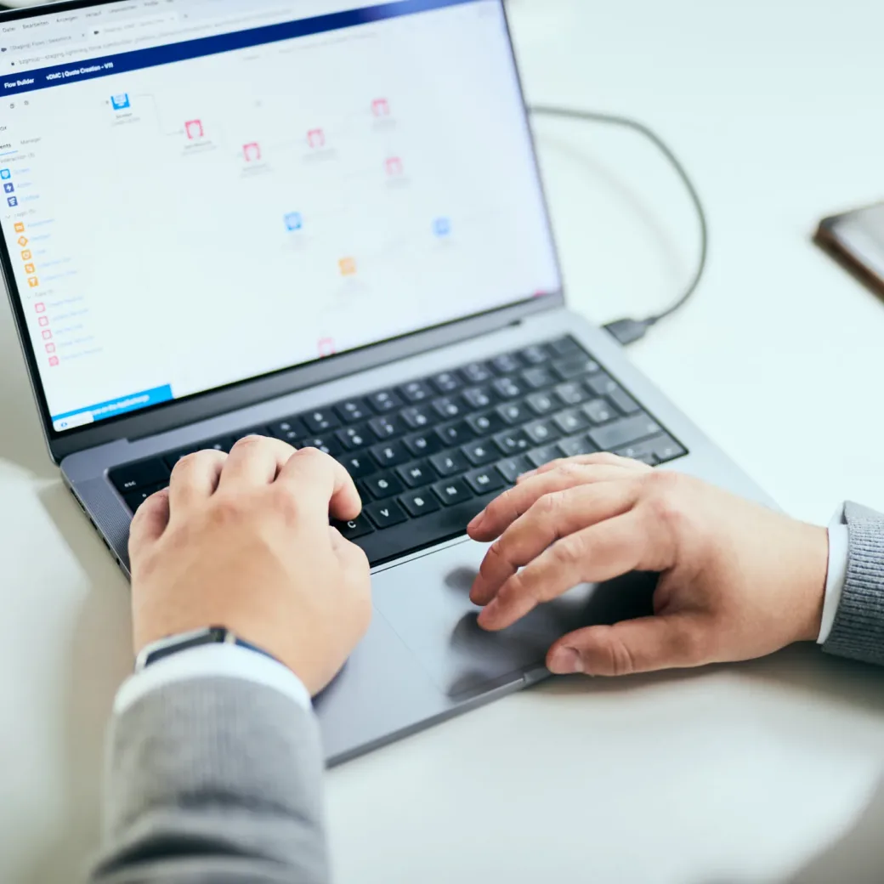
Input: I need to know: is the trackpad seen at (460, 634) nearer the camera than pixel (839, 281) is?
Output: yes
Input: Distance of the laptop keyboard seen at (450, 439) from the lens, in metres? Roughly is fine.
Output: 0.81m.
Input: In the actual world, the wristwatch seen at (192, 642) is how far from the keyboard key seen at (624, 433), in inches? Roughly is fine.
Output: ~11in
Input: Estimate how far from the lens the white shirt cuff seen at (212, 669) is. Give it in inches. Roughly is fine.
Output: Its depth is about 24in.
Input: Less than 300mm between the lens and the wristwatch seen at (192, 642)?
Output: no
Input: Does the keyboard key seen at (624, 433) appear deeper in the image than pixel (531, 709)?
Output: yes
